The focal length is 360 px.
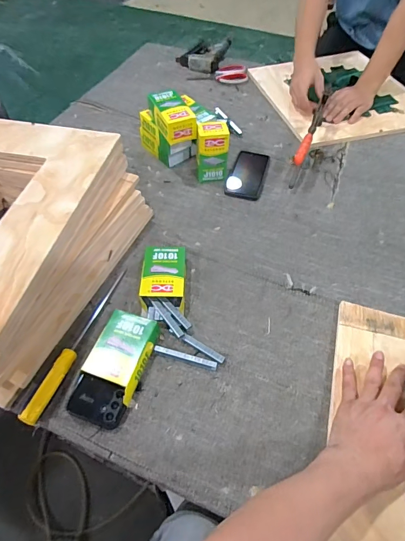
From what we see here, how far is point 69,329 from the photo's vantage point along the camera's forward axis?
1.954 feet

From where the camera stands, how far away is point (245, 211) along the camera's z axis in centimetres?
77.1

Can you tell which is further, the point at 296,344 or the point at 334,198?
the point at 334,198

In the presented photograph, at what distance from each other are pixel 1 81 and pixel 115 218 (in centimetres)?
182.9

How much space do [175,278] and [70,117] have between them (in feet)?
2.109

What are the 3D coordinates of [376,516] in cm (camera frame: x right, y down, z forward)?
(20.9, 29.4, 43.5)

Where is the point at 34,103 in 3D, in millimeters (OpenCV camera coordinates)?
(-894, -888, 1932)

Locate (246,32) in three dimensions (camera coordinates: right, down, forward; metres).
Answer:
(0.298, -1.607, 2.461)

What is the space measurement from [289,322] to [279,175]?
15.25 inches

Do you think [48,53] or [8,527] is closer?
[8,527]

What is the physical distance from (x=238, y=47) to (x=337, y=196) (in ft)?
6.719

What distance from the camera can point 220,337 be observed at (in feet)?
1.946

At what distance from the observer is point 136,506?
892 millimetres

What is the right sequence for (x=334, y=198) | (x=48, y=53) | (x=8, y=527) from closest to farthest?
(x=334, y=198)
(x=8, y=527)
(x=48, y=53)

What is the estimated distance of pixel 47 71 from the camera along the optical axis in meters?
2.093

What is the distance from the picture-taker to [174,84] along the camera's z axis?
1.109 meters

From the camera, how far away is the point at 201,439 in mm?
501

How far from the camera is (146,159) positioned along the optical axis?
876 millimetres

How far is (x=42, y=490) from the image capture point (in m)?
0.906

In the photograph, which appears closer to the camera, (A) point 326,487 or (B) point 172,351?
(A) point 326,487

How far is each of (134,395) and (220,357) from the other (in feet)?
0.461

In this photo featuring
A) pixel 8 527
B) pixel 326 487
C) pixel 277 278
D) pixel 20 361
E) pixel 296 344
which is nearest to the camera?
pixel 326 487

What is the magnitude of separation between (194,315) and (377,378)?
29.0cm
